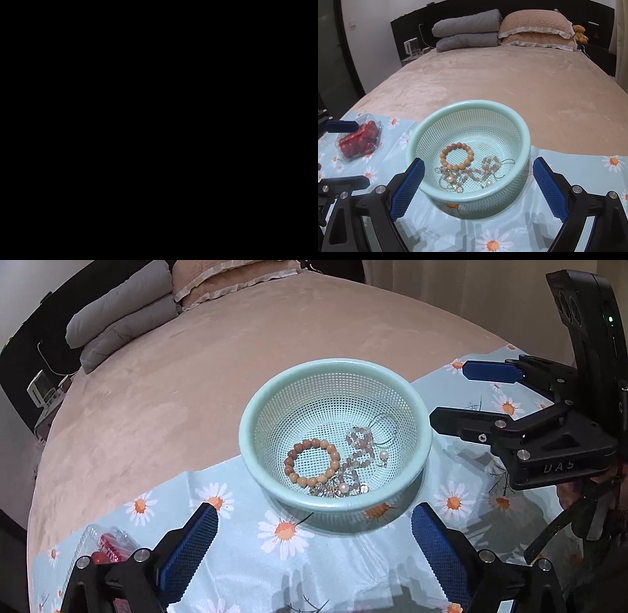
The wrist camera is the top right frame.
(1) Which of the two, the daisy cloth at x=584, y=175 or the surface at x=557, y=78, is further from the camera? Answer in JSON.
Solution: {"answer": "surface at x=557, y=78"}
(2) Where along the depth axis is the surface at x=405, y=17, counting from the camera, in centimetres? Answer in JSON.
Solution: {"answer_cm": 149.7}
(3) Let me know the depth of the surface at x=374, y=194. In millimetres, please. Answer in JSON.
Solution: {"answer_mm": 66}
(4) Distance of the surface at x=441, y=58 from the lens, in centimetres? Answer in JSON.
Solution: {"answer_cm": 100.8}
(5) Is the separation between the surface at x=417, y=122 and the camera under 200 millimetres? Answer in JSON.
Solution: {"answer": false}
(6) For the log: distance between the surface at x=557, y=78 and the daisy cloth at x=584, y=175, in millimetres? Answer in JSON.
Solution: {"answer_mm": 446}
